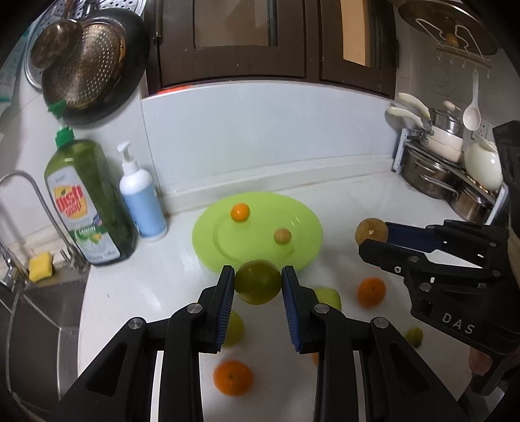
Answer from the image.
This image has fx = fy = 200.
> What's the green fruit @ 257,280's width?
~0.027m
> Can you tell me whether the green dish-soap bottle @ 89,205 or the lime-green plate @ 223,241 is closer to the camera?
The green dish-soap bottle
